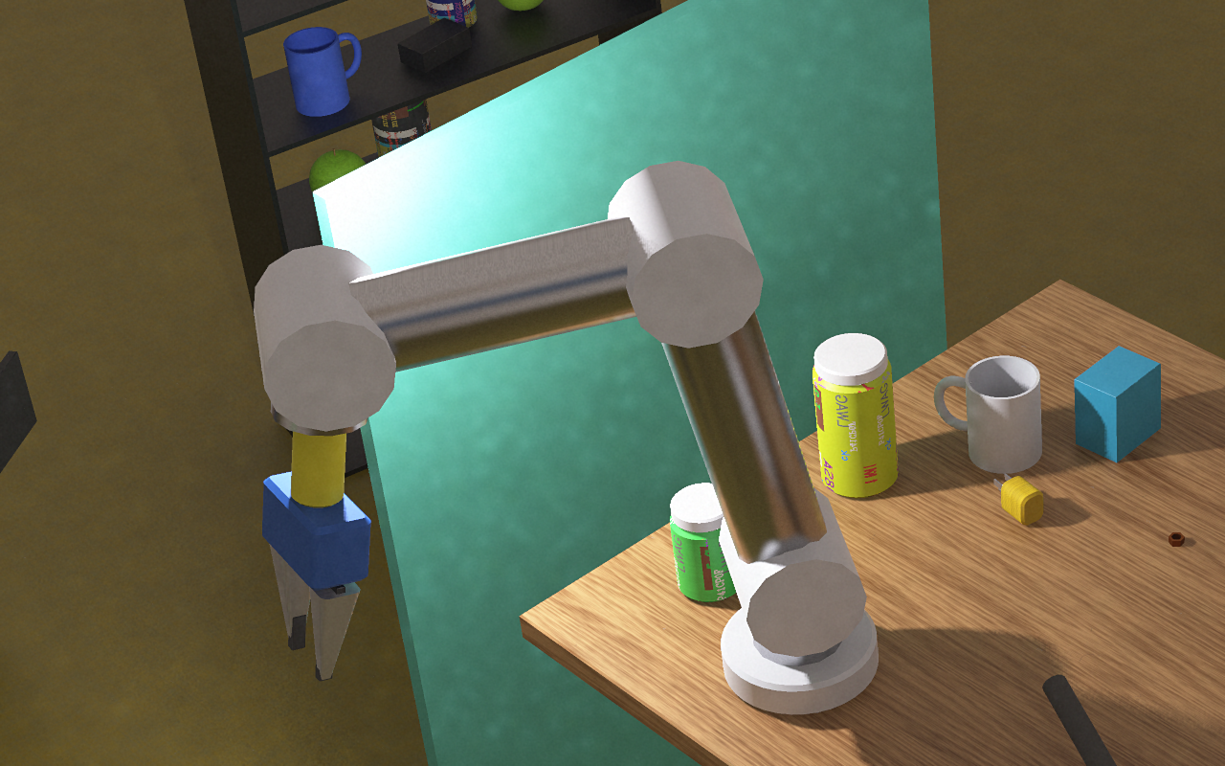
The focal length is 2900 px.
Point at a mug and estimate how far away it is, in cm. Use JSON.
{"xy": [998, 413], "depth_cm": 277.6}
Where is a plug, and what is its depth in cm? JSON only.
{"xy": [1021, 499], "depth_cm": 273.1}
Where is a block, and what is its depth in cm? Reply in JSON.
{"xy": [1118, 403], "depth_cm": 277.2}
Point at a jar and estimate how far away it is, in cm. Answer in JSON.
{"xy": [700, 545], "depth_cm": 266.3}
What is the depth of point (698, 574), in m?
2.685
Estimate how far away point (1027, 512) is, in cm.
273.7
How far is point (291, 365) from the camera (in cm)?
232.2
